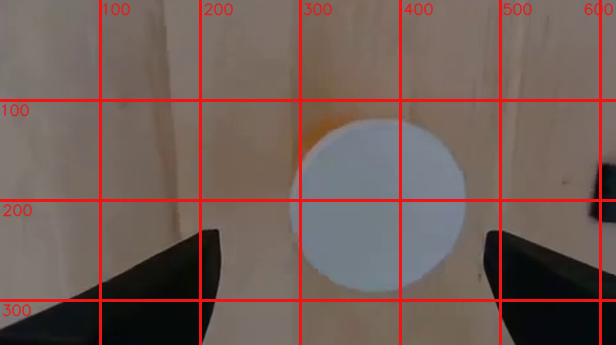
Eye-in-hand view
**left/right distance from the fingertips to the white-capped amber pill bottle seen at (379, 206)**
Right 5 mm.

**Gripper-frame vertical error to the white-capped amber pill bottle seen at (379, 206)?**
Up 11 mm.

